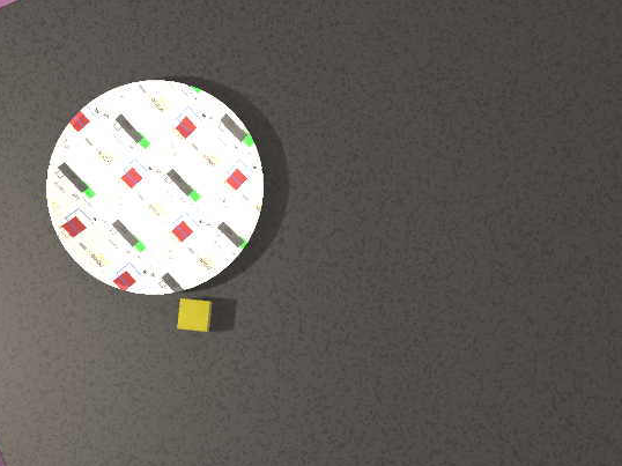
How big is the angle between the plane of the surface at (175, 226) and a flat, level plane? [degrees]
About 0 deg.
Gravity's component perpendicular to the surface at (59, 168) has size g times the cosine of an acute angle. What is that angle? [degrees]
About 37 deg.
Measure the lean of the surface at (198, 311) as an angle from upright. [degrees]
About 90 deg.
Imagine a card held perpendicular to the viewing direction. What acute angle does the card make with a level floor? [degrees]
About 8 deg.
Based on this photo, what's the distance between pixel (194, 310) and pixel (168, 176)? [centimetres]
About 14 cm.
